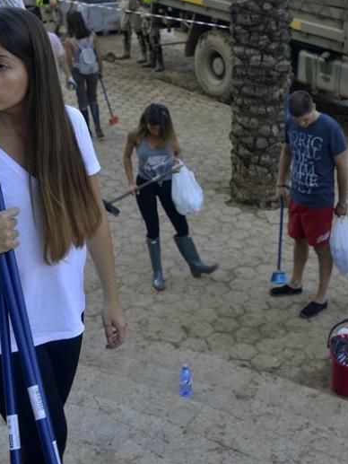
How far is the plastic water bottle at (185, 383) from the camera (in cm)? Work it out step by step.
Edge pixels: (185, 364), (185, 397)
Actual span: about 19.8 cm
Apparent span = 397 - 364 = 33 px
Focal length: about 690 px
Depth = focal length * actual span / apparent span = 690 * 19.8 / 33 = 414.0 cm
